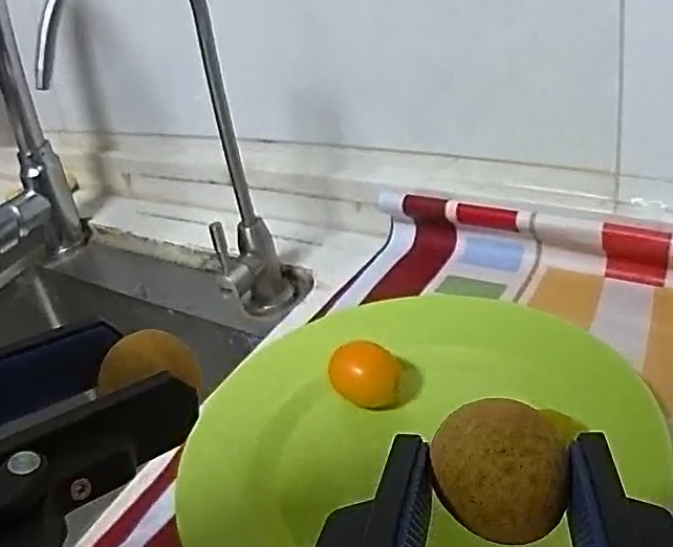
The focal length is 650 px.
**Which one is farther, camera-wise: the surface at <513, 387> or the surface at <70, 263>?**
surface at <70, 263>

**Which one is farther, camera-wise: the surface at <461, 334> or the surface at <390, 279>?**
surface at <390, 279>

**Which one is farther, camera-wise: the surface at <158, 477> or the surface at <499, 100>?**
surface at <499, 100>

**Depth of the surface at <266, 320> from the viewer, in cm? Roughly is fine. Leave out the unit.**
44

